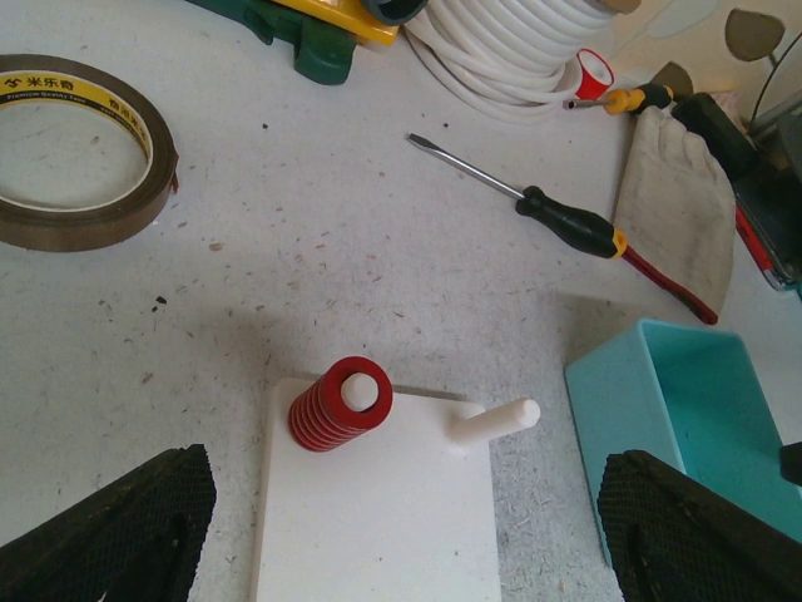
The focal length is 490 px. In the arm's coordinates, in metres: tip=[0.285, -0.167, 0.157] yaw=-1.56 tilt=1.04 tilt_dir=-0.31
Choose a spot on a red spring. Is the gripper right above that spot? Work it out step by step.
Red spring: at (341, 404)
Going straight down, the gripper lands at: (261, 531)
Offset right in the picture ≈ 0.012 m
Offset up in the picture ≈ 0.041 m
Picture right, in the arm's axes = (cos(yaw), sin(yaw)) = (cos(-1.56), sin(-1.56)) = (0.011, -1.000)
Picture up, in the arm's axes = (-sin(yaw), cos(yaw)) = (1.000, 0.011)
Move = offset right * picture right + offset up * picture up = 0.012 * (0.011, -1.000) + 0.041 * (1.000, 0.011) = (0.041, -0.012) m
Goal = tip + move = (0.285, -0.167) + (0.041, -0.012) = (0.326, -0.179) m
Length of the move = sqrt(0.041^2 + (-0.012)^2) = 0.043 m
Lined up (within 0.02 m)? 0.043 >= 0.02, so no
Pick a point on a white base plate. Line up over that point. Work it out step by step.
White base plate: at (376, 541)
Going straight down, the gripper lands at: (261, 531)
Offset right in the picture ≈ 0.052 m
Offset up in the picture ≈ -0.003 m
Picture right, in the arm's axes = (cos(yaw), sin(yaw)) = (cos(-1.56), sin(-1.56)) = (0.011, -1.000)
Picture up, in the arm's axes = (-sin(yaw), cos(yaw)) = (1.000, 0.011)
Move = offset right * picture right + offset up * picture up = 0.052 * (0.011, -1.000) + (-0.003) * (1.000, 0.011) = (-0.002, -0.052) m
Goal = tip + move = (0.285, -0.167) + (-0.002, -0.052) = (0.283, -0.219) m
Length of the move = sqrt((-0.002)^2 + (-0.052)^2) = 0.052 m
Lined up before the move (within 0.02 m)? 0.052 >= 0.02, so no
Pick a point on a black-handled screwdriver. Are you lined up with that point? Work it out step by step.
Black-handled screwdriver: at (564, 213)
Going straight down, the gripper lands at: (261, 531)
Offset right in the picture ≈ 0.199 m
Offset up in the picture ≈ 0.233 m
Picture right, in the arm's axes = (cos(yaw), sin(yaw)) = (cos(-1.56), sin(-1.56)) = (0.011, -1.000)
Picture up, in the arm's axes = (-sin(yaw), cos(yaw)) = (1.000, 0.011)
Move = offset right * picture right + offset up * picture up = 0.199 * (0.011, -1.000) + 0.233 * (1.000, 0.011) = (0.235, -0.196) m
Goal = tip + move = (0.285, -0.167) + (0.235, -0.196) = (0.520, -0.363) m
Length of the move = sqrt(0.235^2 + (-0.196)^2) = 0.306 m
Lined up (within 0.02 m)? 0.306 >= 0.02, so no
